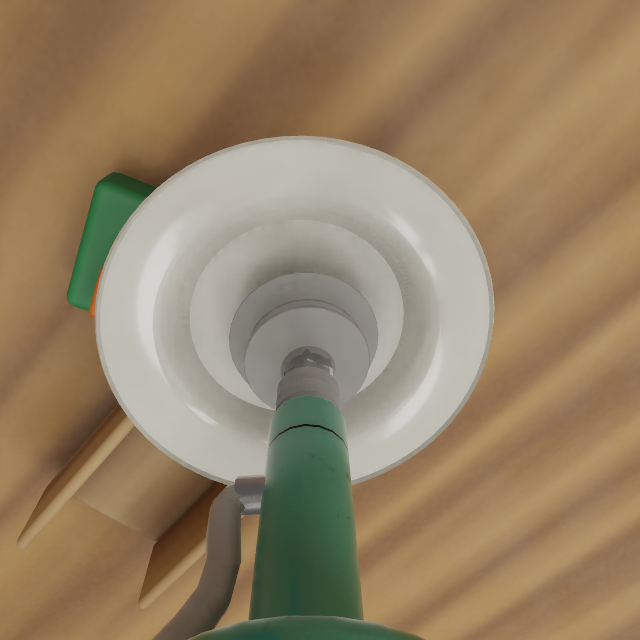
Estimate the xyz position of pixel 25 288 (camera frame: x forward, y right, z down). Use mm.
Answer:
(229, -116, -12)

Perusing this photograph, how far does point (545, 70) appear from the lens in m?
0.201

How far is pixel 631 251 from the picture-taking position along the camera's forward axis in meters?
0.232

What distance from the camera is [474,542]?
0.299m

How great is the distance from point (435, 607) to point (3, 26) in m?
0.331

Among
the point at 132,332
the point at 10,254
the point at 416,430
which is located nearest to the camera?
the point at 132,332

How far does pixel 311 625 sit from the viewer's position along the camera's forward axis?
0.061m

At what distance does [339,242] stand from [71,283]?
0.332 feet

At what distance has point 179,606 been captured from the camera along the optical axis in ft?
1.021

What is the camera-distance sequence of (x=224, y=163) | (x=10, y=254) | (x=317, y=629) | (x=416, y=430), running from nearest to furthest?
(x=317, y=629) < (x=224, y=163) < (x=416, y=430) < (x=10, y=254)

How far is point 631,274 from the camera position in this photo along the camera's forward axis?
0.776 ft

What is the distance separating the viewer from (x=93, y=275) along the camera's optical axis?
20.6 cm

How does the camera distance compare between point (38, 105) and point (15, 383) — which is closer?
point (38, 105)

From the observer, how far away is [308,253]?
6.96 inches

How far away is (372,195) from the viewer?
0.160m

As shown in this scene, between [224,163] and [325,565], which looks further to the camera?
[224,163]

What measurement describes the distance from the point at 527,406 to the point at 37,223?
0.218 metres

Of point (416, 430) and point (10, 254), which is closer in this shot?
point (416, 430)

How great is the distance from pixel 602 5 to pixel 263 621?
8.43 inches

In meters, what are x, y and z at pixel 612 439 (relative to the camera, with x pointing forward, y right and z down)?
(0.273, 0.138, 0.056)

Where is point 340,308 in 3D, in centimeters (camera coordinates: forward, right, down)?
(16.3, 0.6, -0.3)

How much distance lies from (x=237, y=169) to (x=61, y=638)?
0.973 feet

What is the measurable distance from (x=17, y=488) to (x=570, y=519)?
27.1cm
